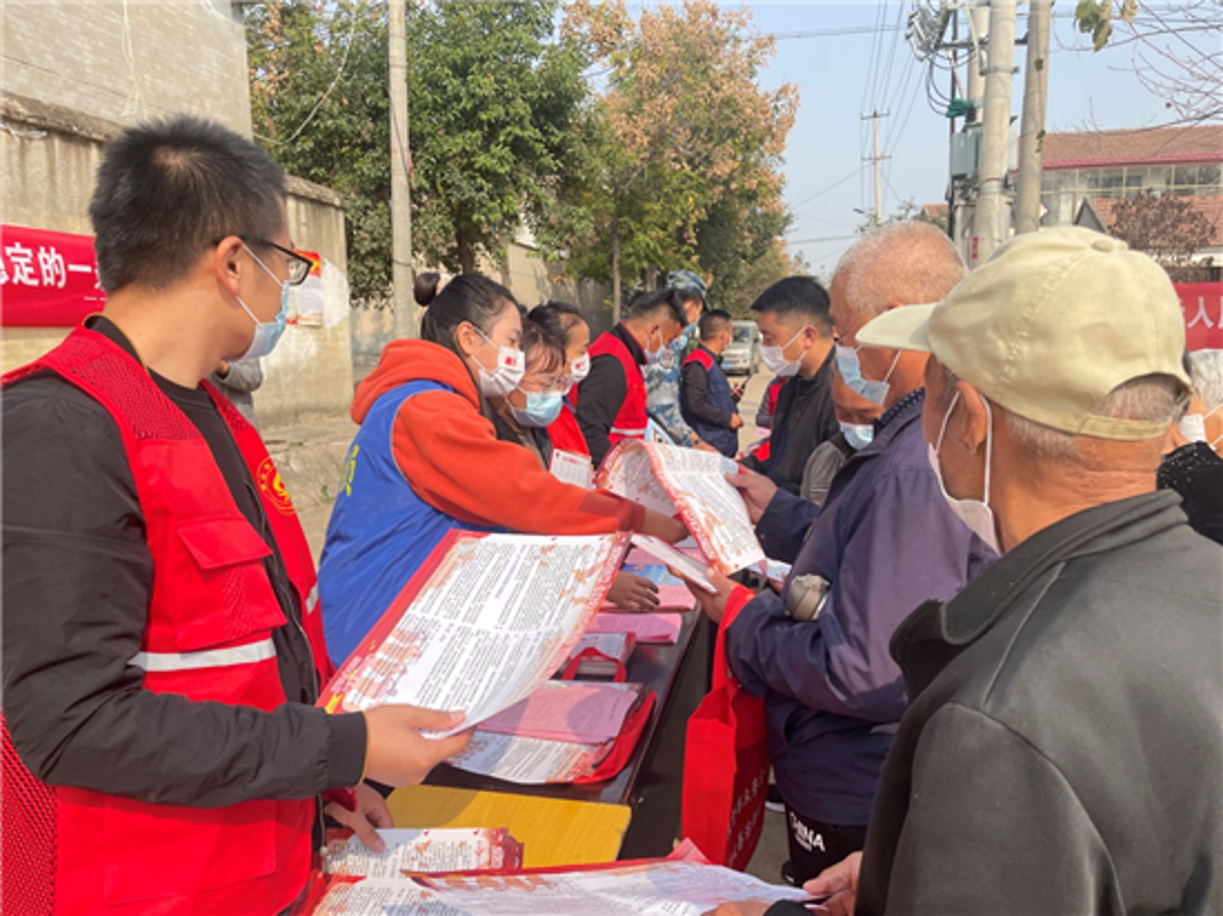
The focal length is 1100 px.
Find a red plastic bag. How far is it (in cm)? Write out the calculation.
Position in the image: (726, 765)
Opposite edges: (723, 863), (737, 592)
Span in the image = √((737 − 723)² + (863 − 592)²) = 271 px
Physical span ≈ 31.5 cm
Depth = focal length × physical span / span in the image = 1100 × 31.5 / 271 = 127.9 cm
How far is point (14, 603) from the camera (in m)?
0.855
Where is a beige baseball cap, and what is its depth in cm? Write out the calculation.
Position in the image: (1052, 330)
Opposite edges: (866, 325), (1181, 334)
Span in the image = √((1181 − 866)² + (334 − 325)²) = 315 px
Physical span ≈ 22.6 cm
Depth = focal length × physical span / span in the image = 1100 × 22.6 / 315 = 78.9 cm
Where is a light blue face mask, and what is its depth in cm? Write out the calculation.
Position in the image: (265, 327)
Opposite edges: (261, 356), (272, 274)
Span in the image = √((272 − 261)² + (356 − 274)²) = 83 px
Physical span ≈ 8.8 cm
Depth = focal length × physical span / span in the image = 1100 × 8.8 / 83 = 116.6 cm
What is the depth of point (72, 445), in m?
0.882
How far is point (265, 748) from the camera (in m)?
0.926
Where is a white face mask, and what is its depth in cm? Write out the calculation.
Position in the image: (970, 508)
Opposite edges: (957, 392), (995, 552)
Span in the image = √((995 − 957)² + (552 − 392)²) = 164 px
Physical span ≈ 14.0 cm
Depth = focal length × physical span / span in the image = 1100 × 14.0 / 164 = 93.9 cm
